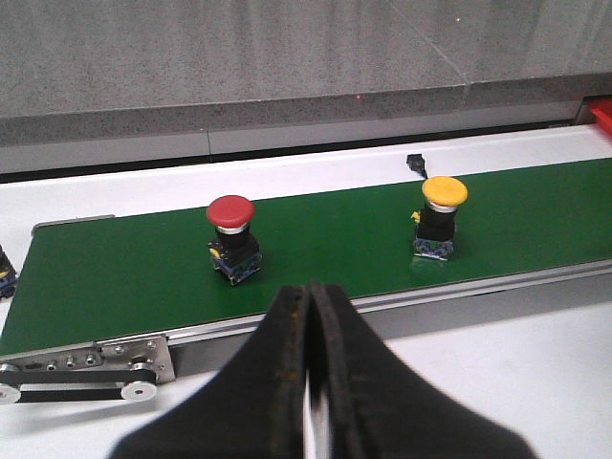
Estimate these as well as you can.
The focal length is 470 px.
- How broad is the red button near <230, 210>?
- Best guess: 38 millimetres.
